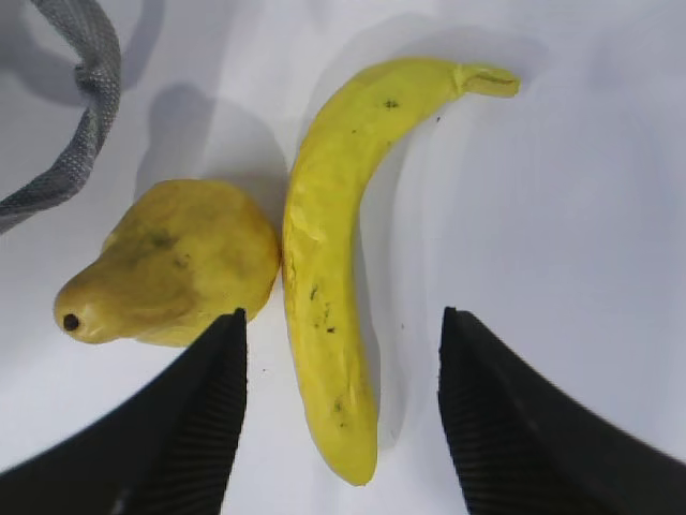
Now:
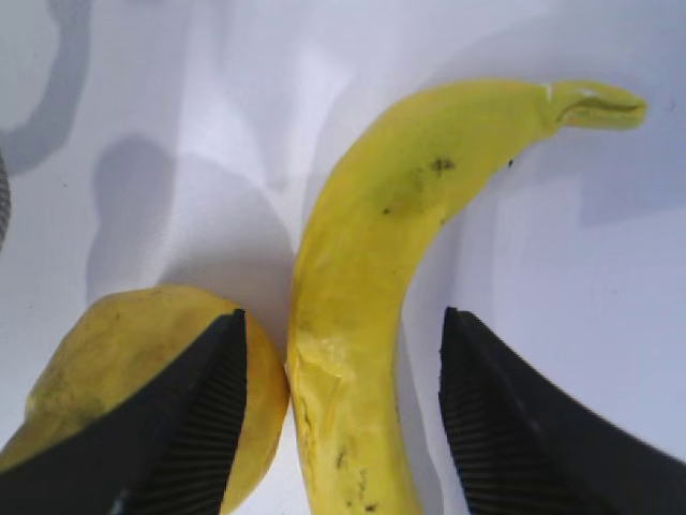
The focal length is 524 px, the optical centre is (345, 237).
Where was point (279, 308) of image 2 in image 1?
[274, 209]
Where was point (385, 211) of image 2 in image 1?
[353, 131]
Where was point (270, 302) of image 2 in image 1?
[268, 204]
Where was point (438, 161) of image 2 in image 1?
[389, 102]
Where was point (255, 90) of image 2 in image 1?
[272, 58]
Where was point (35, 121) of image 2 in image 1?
[117, 67]
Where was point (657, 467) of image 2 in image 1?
on the gripper
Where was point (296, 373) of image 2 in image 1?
[288, 236]
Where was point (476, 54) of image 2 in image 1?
[415, 47]
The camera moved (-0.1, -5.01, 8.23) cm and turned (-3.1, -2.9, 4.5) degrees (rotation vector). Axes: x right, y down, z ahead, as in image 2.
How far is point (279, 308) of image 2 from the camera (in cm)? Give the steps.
Same point in image 1: (274, 209)
Lens distortion: small
With the camera's turn undone = (274, 209) rotated by (3.1, 2.9, -4.5) degrees = (298, 185)
Parallax in y = 185 − 308 = -123 px
Pixels from centre = 185 − 237 = -52 px
Depth = (focal length × move down − pixels from centre × move ahead) ÷ parallax = (524 × (-5.01) − (-52) × 8.23) ÷ (-123) = (-2625.24 − (-427.96)) ÷ (-123) = -2197.28 ÷ (-123) = 17.9 cm
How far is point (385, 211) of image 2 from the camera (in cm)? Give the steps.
Same point in image 1: (353, 131)
Lens distortion: small
With the camera's turn undone = (353, 131) rotated by (3.1, 2.9, -4.5) degrees = (370, 100)
Parallax in y = 100 − 211 = -111 px
Pixels from centre = 100 − 237 = -137 px
Depth = (focal length × move down − pixels from centre × move ahead) ÷ parallax = (524 × (-5.01) − (-137) × 8.23) ÷ (-111) = (-2625.24 − (-1127.51)) ÷ (-111) = -1497.73 ÷ (-111) = 13.5 cm
